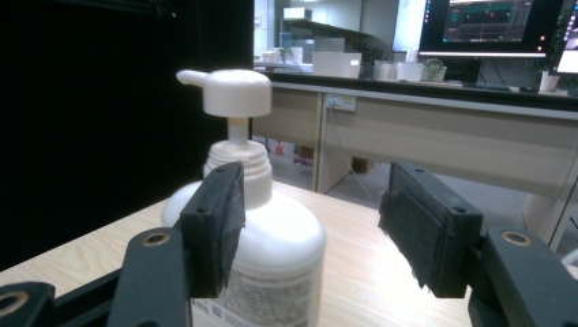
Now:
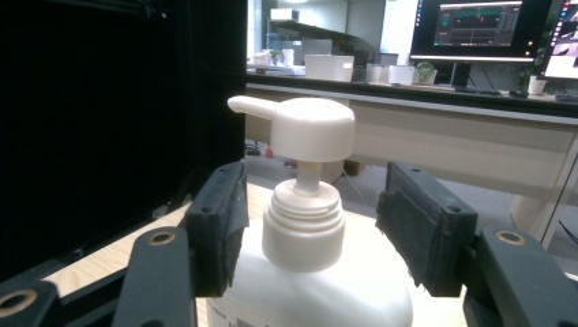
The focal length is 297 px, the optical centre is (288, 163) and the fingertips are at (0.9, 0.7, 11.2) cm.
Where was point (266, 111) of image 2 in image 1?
[201, 79]
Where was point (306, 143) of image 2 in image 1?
[230, 101]
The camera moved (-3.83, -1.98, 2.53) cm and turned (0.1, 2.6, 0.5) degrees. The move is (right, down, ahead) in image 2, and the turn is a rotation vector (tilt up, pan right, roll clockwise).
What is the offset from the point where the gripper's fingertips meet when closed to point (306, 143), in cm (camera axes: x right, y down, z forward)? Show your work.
Same point in image 1: (230, 101)
Lens distortion: small
Corrected for the turn = (230, 101) rotated by (-0.1, -2.6, -0.5) degrees = (215, 101)
Parallax in x = 215 - 306 = -91 px
Pixels from centre = 215 - 288 = -73 px
Depth = (focal length × move right - pixels from centre × move ahead) / parallax = (297 × (-3.83) - (-73) × 2.53) / (-91) = (-1137.51 - (-184.69)) / (-91) = -952.82 / (-91) = 10.5 cm
Right of the camera = (x - centre x) × depth / focal length = (306 - 288) × 10.5 / 297 = 0.6 cm
Down from the camera = (y - centre y) × depth / focal length = (143 - 163) × 10.5 / 297 = -0.7 cm
From the fingertips = (right, down, depth) - fingertips = (0.6, -0.7, 10.5) - (0.9, 0.7, 11.2) = (-0.3, -1.4, -0.7) cm
Would closing now pinch that exact spot? maybe
